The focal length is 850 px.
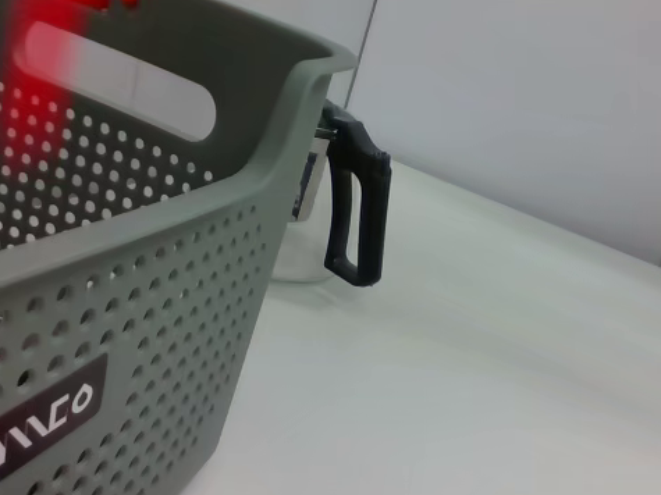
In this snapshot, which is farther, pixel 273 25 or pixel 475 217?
pixel 475 217

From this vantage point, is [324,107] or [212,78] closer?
[212,78]

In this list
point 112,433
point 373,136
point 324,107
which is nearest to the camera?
point 112,433

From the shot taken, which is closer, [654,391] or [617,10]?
[654,391]

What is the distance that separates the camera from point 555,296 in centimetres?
70.6

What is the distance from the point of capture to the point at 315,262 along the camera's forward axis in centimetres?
62.1

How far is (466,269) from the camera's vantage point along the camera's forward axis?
71.1 cm

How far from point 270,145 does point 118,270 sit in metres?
0.078

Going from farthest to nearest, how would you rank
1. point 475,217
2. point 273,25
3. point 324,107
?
point 475,217, point 324,107, point 273,25

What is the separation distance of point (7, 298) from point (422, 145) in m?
0.806

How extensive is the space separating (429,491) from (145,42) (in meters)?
0.252

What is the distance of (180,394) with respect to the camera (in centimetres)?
29.9

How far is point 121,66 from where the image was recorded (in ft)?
2.344

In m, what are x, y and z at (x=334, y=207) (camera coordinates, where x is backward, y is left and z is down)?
(-0.572, -0.003, -0.027)

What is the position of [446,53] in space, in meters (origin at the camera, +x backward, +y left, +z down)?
(-0.925, -0.125, -0.210)

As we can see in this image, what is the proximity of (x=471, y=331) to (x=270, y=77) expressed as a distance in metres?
0.300

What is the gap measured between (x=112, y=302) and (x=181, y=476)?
133 mm

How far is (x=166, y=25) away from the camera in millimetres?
381

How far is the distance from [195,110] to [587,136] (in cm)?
41.7

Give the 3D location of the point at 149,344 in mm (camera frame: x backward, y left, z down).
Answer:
(-260, 56, 30)

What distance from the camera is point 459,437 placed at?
46.8 centimetres

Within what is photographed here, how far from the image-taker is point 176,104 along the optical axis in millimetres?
731

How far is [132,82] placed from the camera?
725 millimetres
